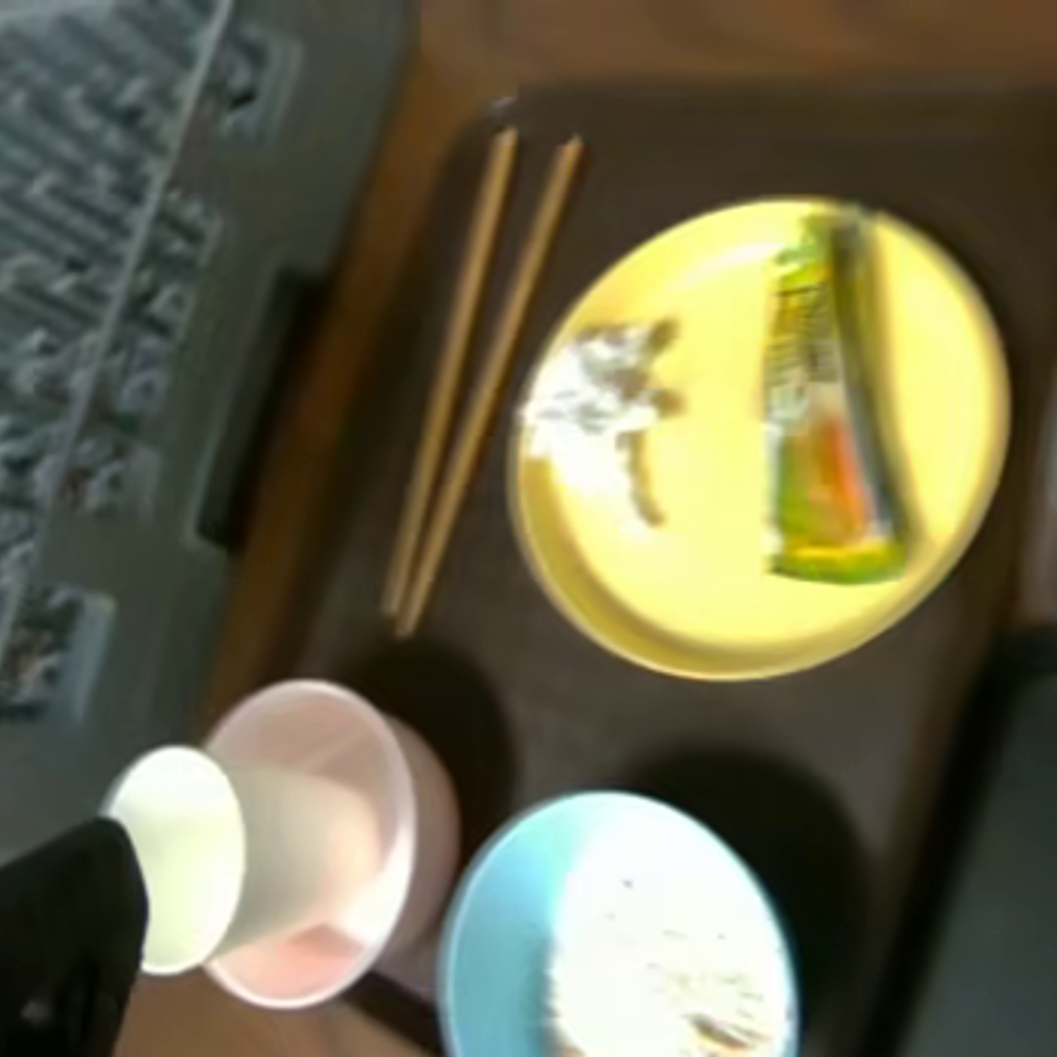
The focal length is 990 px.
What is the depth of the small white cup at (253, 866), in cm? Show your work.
Actual size ~ 6.4 cm
Edge pixels: (226, 757), (271, 936)
Apparent size = sqrt((271 - 226)**2 + (936 - 757)**2) = 185 px
Distance from the camera = focal length * actual size / apparent size = 990 * 6.4 / 185 = 34.2 cm
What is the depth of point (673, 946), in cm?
33.7
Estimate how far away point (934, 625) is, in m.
0.33
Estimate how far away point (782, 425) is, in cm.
35.7
